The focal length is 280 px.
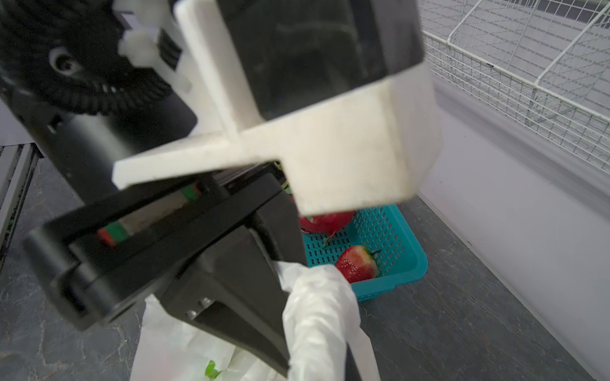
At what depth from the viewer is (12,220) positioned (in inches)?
19.04

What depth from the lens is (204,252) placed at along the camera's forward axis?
9.2 cm

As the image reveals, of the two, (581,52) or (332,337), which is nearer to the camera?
(332,337)

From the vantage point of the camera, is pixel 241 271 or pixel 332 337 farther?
pixel 241 271

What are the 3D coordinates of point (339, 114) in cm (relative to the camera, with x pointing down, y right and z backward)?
(-1.2, 0.6, -4.6)

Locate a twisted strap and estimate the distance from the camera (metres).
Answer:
(314, 321), 0.075 metres

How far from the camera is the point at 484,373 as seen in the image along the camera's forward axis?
347mm

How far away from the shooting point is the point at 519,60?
0.390 meters

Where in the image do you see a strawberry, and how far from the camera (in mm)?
[358, 263], 402 mm

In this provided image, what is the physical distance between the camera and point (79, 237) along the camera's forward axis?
78mm

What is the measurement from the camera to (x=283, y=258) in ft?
0.371

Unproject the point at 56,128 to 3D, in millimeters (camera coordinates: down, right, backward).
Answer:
(-21, -88, -107)

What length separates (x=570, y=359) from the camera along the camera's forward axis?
1.194 ft

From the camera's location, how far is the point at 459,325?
393 millimetres

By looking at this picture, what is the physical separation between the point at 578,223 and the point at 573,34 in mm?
240

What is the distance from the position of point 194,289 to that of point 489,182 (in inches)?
20.99

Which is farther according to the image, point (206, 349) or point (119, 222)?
point (206, 349)

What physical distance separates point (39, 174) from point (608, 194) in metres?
0.930

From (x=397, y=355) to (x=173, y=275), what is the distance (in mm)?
364
